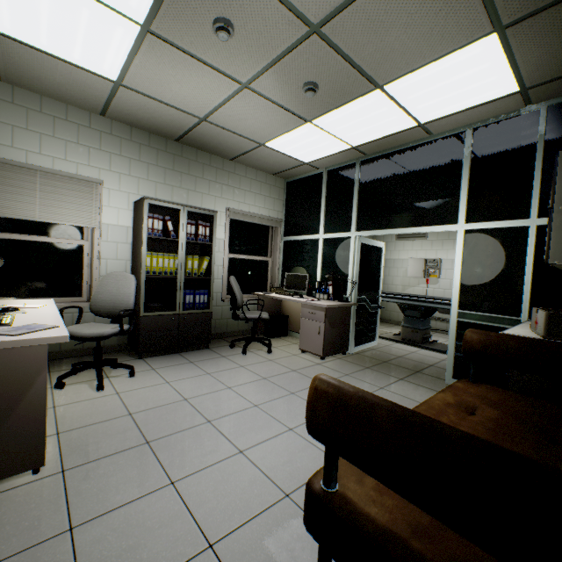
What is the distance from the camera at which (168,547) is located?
1334mm

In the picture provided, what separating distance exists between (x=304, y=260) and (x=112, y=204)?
336cm

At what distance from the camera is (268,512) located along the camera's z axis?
156 cm

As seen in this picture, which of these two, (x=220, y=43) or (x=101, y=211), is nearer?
(x=220, y=43)

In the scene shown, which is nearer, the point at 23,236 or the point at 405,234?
the point at 23,236

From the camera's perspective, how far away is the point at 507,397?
1.96 m

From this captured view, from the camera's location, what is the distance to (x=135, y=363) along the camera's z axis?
3.73 meters

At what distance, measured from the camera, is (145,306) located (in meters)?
4.18

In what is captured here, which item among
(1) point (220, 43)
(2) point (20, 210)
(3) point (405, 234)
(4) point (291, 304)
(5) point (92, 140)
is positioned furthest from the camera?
(3) point (405, 234)

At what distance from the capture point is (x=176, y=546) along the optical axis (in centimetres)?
134

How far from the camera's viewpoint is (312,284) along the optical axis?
546cm

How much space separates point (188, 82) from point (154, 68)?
34cm

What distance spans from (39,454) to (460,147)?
16.6 ft

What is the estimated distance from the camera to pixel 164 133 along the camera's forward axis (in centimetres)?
421

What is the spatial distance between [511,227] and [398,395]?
7.55 ft

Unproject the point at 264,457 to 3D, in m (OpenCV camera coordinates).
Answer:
(-0.12, 1.26, 2.01)

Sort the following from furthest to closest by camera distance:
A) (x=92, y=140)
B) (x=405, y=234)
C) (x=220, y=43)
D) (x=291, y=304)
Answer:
(x=405, y=234)
(x=291, y=304)
(x=92, y=140)
(x=220, y=43)

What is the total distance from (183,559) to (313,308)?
3378mm

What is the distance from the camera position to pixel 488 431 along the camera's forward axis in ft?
4.91

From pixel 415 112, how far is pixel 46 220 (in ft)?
15.4

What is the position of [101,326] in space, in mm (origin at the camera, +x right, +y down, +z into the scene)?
(-2058, 518, 3221)

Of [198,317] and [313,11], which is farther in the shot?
[198,317]

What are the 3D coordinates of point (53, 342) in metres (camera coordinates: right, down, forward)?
(-1.36, 0.36, 1.67)
